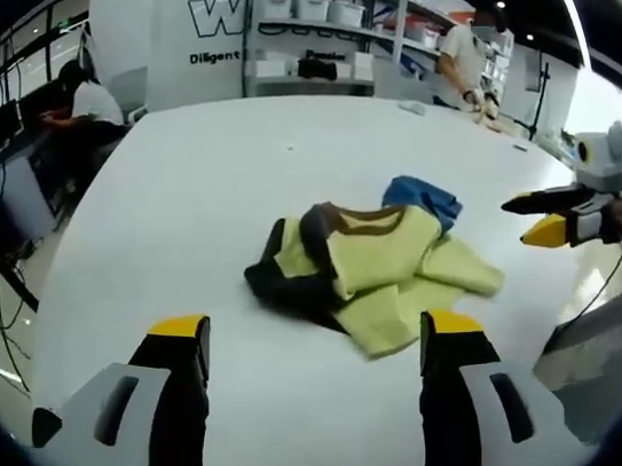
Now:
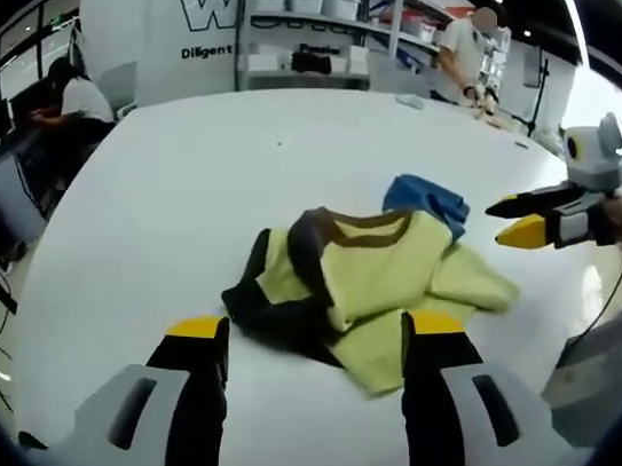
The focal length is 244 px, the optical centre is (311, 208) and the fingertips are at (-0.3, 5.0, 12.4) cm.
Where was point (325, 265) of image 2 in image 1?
[332, 248]
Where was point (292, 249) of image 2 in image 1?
[304, 234]
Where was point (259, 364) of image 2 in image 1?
[273, 331]
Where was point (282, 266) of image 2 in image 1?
[295, 247]
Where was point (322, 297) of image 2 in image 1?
[328, 273]
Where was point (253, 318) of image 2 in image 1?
[270, 291]
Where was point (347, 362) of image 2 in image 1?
[349, 327]
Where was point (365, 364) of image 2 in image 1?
[365, 330]
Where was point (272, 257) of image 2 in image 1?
[286, 240]
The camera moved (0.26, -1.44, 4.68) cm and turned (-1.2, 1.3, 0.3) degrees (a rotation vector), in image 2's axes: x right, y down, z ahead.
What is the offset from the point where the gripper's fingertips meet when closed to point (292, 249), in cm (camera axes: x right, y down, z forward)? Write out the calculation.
Same point in image 1: (304, 234)
Lens distortion: small
Corrected for the turn = (304, 234) rotated by (1.2, -1.3, -0.3) degrees = (299, 229)
Parallax in y = 229 - 249 = -20 px
Pixels from centre = 229 - 208 = 21 px
Depth = (focal length × move down - pixels from centre × move ahead) / parallax = (244 × (-1.44) - 21 × 4.68) / (-20) = (-351.36 - 98.28) / (-20) = -449.64 / (-20) = 22.5 cm
Right of the camera = (x - centre x) × depth / focal length = (292 - 311) × 22.5 / 244 = -1.8 cm
Down from the camera = (y - centre y) × depth / focal length = (249 - 208) × 22.5 / 244 = 3.8 cm
From the fingertips = (right, down, depth) - fingertips = (-1.8, 3.8, 22.5) - (-0.3, 5.0, 12.4) = (-1.5, -1.2, 10.1) cm
Between the fingers? no
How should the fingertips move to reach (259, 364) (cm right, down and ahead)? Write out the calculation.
Same point in image 1: (273, 331)
Lens distortion: too large to triangulate
Depth by eye ≈ 16.4 cm
Right of the camera ≈ -4.2 cm
Down from the camera ≈ 12.6 cm
From the fingertips = (right, down, depth) - fingertips = (-4.2, 12.6, 16.4) - (-0.3, 5.0, 12.4) = (-3.9, 7.6, 4.0) cm
Between the fingers? no
